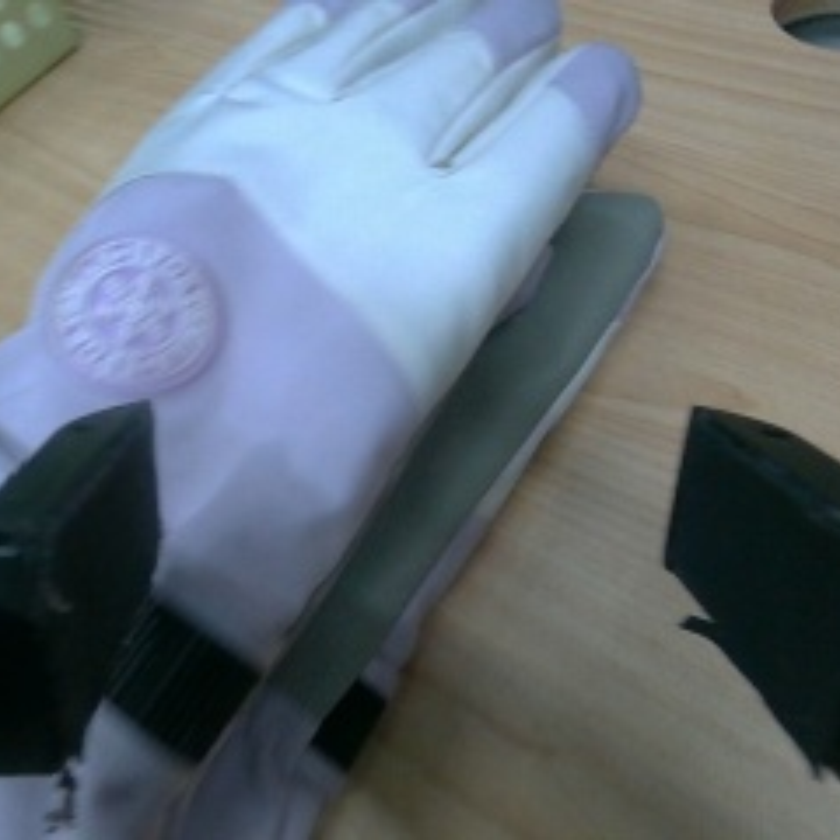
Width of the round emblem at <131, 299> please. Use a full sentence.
The physical width of the round emblem at <131, 299> comes out to 30 mm.
